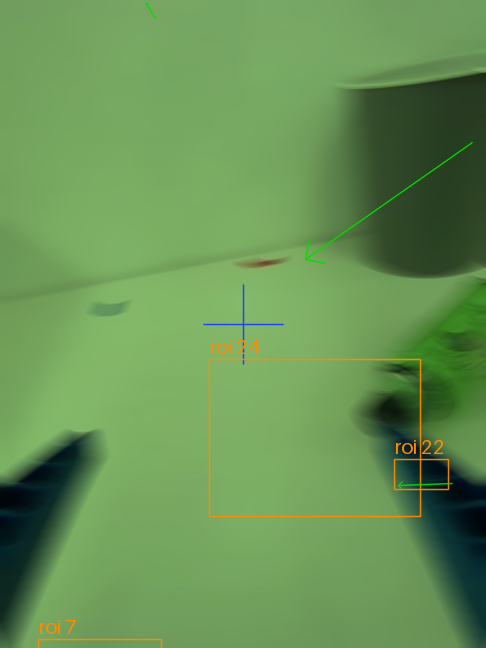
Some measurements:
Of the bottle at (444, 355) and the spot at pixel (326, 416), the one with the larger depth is the spot at pixel (326, 416).
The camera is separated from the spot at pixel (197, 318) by 538 mm.
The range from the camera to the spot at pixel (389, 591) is 234 mm.
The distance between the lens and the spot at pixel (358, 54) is 516 mm.
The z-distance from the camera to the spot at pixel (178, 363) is 459 mm.
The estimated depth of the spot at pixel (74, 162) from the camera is 585 mm.
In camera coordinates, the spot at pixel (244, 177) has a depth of 603 mm.
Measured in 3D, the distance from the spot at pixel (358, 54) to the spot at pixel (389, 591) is 590 mm.
